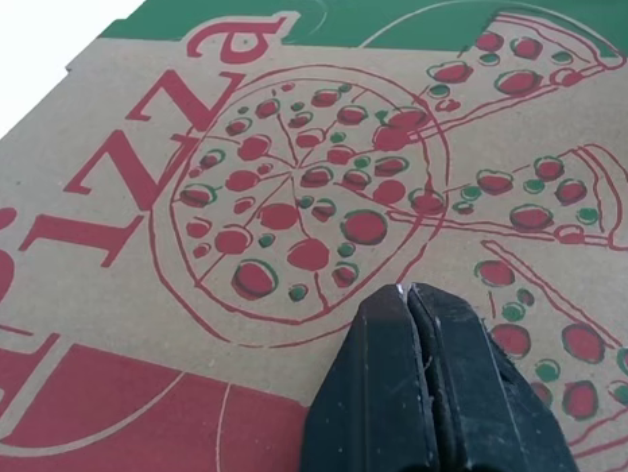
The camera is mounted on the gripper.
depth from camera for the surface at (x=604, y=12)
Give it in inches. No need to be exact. Looks like 6 in.
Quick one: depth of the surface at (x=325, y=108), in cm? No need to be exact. Roughly 15 cm.
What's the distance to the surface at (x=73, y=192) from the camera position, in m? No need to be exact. Roughly 0.15 m from the viewpoint.
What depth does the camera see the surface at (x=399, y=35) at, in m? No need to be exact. The depth is 0.17 m.
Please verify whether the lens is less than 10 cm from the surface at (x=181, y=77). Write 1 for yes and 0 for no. 0
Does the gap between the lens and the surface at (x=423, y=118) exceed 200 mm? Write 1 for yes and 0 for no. 0
